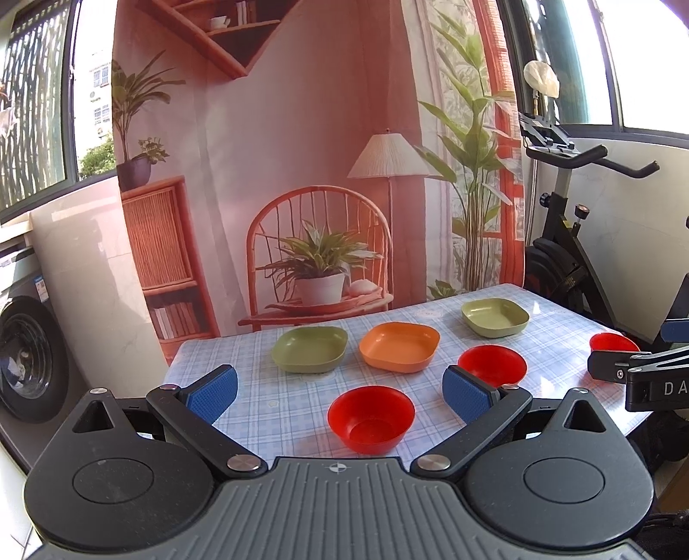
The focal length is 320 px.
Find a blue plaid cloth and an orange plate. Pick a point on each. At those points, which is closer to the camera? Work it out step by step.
Blue plaid cloth: pixel (276, 417), depth ~ 49.0 cm
Orange plate: pixel (393, 346), depth ~ 64.2 cm
Comparison: 49.0 < 64.2
Answer: blue plaid cloth
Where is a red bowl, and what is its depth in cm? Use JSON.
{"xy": [371, 418], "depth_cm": 45.4}
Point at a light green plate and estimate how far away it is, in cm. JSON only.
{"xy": [494, 318], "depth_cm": 69.8}
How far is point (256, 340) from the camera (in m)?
0.74
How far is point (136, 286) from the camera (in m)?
1.12
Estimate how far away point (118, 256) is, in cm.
106.3
